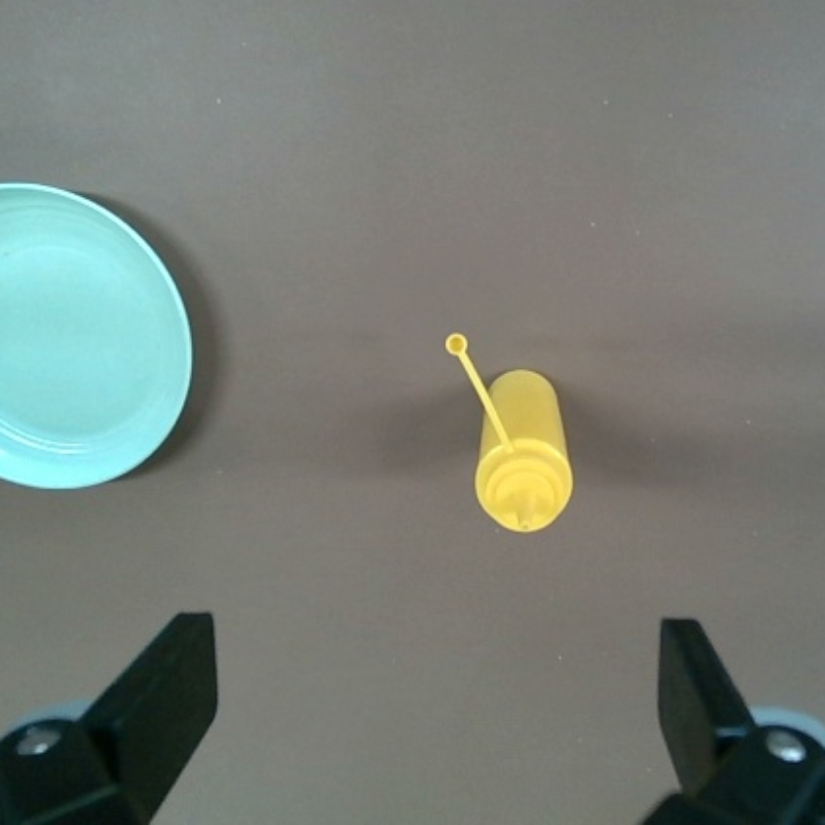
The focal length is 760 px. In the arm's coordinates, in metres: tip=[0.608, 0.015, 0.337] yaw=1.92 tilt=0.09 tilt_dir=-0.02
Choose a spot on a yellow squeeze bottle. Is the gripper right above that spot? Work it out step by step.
Yellow squeeze bottle: pixel (524, 481)
Going straight down, the gripper lands at: (488, 347)
Error right in the image: about 0.021 m
Error up in the image: about -0.036 m
Image right, in the arm's axes = (cos(yaw), sin(yaw)) = (cos(1.92), sin(1.92)) = (-0.342, 0.940)
Image up, in the arm's axes = (-sin(yaw), cos(yaw)) = (-0.940, -0.342)
Move = error right * image right + error up * image up = 0.021 * (-0.342, 0.940) + (-0.036) * (-0.940, -0.342) = (0.027, 0.032) m
Target = tip + move = (0.608, 0.015) + (0.027, 0.032) = (0.635, 0.047) m
Distance to move = sqrt(0.027^2 + 0.032^2) = 0.042 m
Lined up (within 0.02 m)? 0.042 >= 0.02, so no
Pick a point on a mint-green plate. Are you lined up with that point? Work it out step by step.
Mint-green plate: pixel (34, 325)
Going straight down, the gripper lands at: (488, 347)
Error right in the image: about -0.299 m
Error up in the image: about 0.017 m
Image right, in the arm's axes = (cos(yaw), sin(yaw)) = (cos(1.92), sin(1.92)) = (-0.342, 0.940)
Image up, in the arm's axes = (-sin(yaw), cos(yaw)) = (-0.940, -0.342)
Move = error right * image right + error up * image up = -0.299 * (-0.342, 0.940) + 0.017 * (-0.940, -0.342) = (0.086, -0.287) m
Target = tip + move = (0.608, 0.015) + (0.086, -0.287) = (0.694, -0.272) m
Distance to move = sqrt(0.086^2 + (-0.287)^2) = 0.300 m
Lined up (within 0.02 m)? 0.300 >= 0.02, so no
